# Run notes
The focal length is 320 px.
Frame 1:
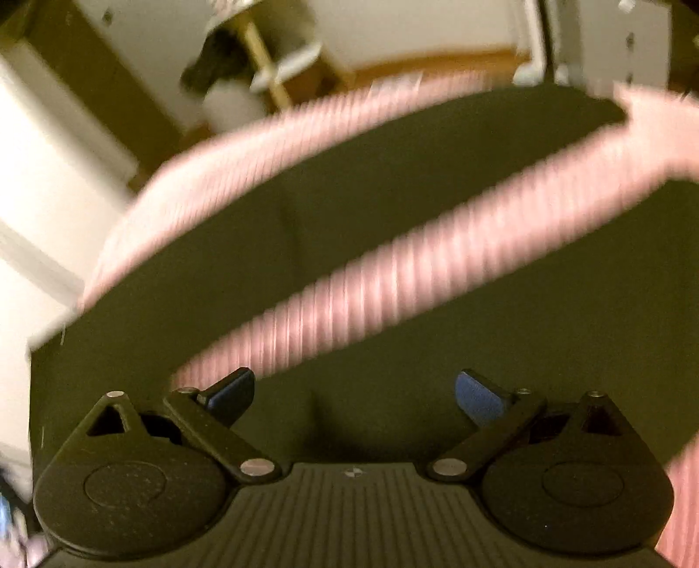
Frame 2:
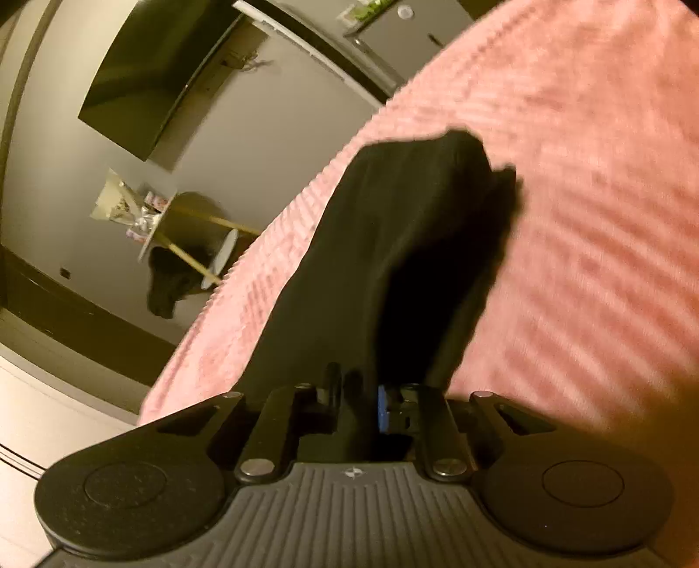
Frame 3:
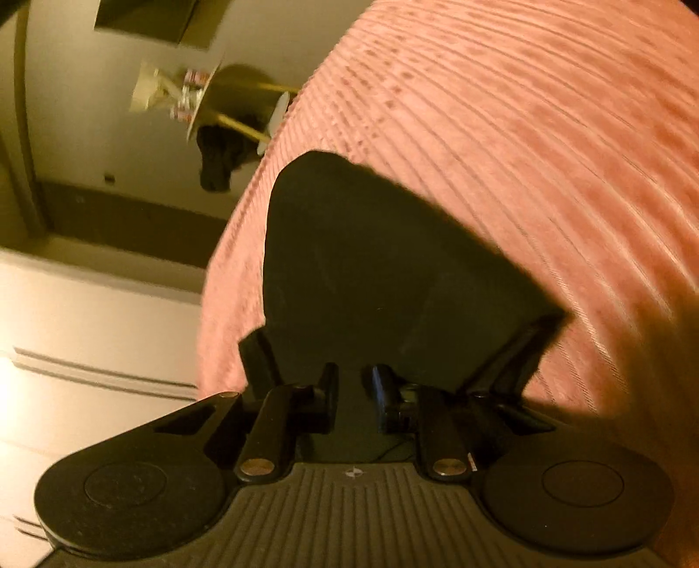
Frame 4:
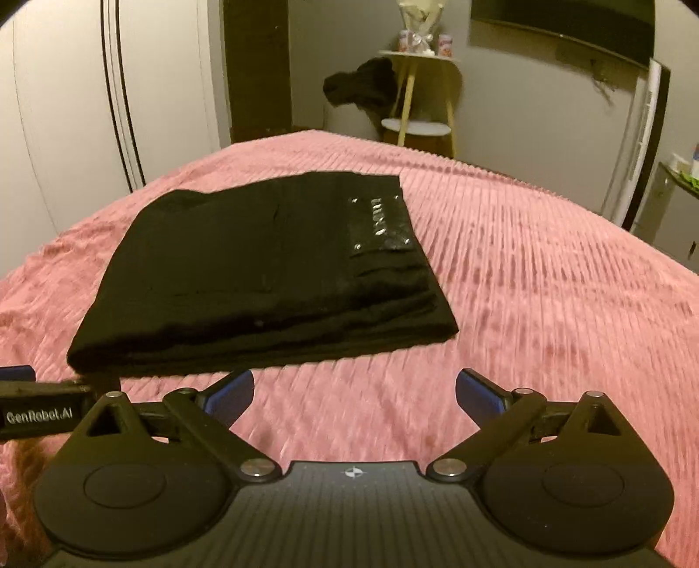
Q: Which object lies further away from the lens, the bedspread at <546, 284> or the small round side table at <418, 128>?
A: The small round side table.
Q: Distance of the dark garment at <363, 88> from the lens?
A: About 1.668 m.
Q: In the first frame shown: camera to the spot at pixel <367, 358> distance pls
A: About 0.208 m.
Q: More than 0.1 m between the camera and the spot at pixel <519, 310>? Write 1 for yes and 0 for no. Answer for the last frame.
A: 1
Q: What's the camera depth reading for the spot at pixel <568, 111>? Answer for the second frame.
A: About 0.137 m.
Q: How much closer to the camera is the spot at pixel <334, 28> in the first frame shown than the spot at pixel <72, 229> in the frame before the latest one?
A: 0.990 m.
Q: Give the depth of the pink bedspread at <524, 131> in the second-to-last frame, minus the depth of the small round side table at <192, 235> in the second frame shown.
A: -1.793 m.
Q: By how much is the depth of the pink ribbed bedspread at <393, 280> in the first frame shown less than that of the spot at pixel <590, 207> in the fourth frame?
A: 1.290 m.
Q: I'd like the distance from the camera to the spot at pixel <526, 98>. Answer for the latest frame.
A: About 1.432 m.
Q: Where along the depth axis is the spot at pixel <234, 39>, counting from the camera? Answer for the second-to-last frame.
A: About 1.322 m.
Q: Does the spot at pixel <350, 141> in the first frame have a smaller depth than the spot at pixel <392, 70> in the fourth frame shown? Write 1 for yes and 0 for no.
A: 1
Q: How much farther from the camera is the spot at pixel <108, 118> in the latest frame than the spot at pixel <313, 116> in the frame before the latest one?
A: 0.566 m.
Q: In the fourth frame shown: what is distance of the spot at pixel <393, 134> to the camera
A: About 1.691 m.
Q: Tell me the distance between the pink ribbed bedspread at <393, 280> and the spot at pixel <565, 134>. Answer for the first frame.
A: About 0.194 m.
